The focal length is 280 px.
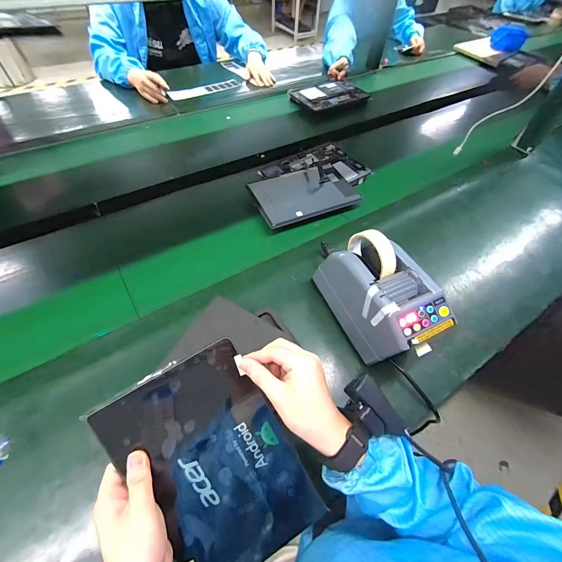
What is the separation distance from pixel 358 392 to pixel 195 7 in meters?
1.507

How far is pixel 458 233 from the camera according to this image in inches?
26.69

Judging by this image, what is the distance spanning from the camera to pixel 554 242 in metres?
0.700

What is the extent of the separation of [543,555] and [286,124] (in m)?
1.152

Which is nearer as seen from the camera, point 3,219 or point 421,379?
point 421,379

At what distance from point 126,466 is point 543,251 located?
915 mm

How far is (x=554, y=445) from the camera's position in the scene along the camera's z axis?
107.2cm

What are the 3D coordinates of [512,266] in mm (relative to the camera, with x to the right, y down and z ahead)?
(521, -32, 639)

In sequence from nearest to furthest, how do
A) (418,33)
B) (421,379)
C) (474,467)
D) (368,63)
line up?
1. (421,379)
2. (474,467)
3. (368,63)
4. (418,33)

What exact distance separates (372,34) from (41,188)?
4.525ft

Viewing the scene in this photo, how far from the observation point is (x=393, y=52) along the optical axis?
148.8cm

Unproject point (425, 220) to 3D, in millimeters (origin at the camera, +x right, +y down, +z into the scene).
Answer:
(342, -143, 671)

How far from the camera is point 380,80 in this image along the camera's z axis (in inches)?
49.23

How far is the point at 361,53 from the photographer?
1225 millimetres

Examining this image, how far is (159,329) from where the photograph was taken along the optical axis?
0.506m

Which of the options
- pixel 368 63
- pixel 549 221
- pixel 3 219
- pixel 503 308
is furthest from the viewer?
pixel 368 63

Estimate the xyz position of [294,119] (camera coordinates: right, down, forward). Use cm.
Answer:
(4.7, -58.1, 102.4)

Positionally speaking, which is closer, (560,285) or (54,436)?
(54,436)

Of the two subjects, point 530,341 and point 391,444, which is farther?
point 530,341

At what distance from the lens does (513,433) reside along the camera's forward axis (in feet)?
3.669

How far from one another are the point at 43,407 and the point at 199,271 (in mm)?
349

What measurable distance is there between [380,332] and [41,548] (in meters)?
0.506

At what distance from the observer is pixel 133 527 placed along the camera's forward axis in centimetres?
27.0
